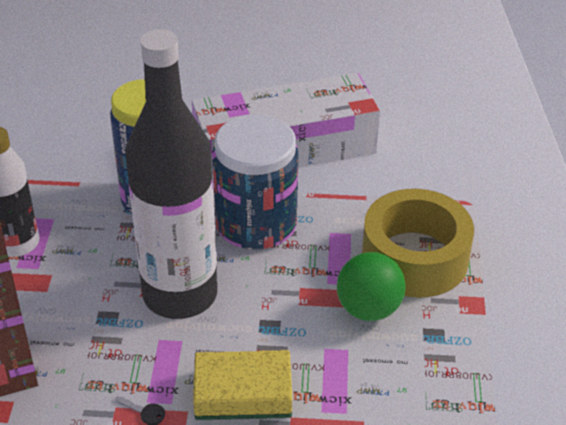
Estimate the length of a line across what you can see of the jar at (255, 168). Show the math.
Physical size: about 13.9 cm
Endpoints: (255, 114), (255, 249)
Size in pixels = 249 - 114 = 135 px
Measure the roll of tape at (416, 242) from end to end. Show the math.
Physical size: about 10.8 cm
Endpoints: (362, 238), (472, 247)
Size in pixels = sqrt((472 - 362)^2 + (247 - 238)^2) = 110 px
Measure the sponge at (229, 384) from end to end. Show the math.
Physical size: about 8.7 cm
Endpoints: (193, 386), (291, 383)
Size in pixels = sqrt((291 - 193)^2 + (386 - 383)^2) = 98 px
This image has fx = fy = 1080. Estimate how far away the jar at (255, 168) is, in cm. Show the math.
Depth = focal length * physical size / size in pixels = 1080 * 13.9 / 135 = 111.2 cm
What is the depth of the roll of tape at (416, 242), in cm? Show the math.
Depth = focal length * physical size / size in pixels = 1080 * 10.8 / 110 = 106.0 cm
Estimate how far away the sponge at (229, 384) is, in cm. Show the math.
Depth = focal length * physical size / size in pixels = 1080 * 8.7 / 98 = 95.9 cm
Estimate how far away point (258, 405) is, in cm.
96.4
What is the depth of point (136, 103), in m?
1.087
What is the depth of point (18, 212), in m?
1.089
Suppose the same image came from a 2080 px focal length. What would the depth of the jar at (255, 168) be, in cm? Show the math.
Depth = focal length * physical size / size in pixels = 2080 * 13.9 / 135 = 214.2 cm
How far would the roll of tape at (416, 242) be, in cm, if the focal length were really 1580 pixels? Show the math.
Depth = focal length * physical size / size in pixels = 1580 * 10.8 / 110 = 155.1 cm
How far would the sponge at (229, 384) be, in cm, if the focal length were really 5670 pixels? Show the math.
Depth = focal length * physical size / size in pixels = 5670 * 8.7 / 98 = 503.4 cm
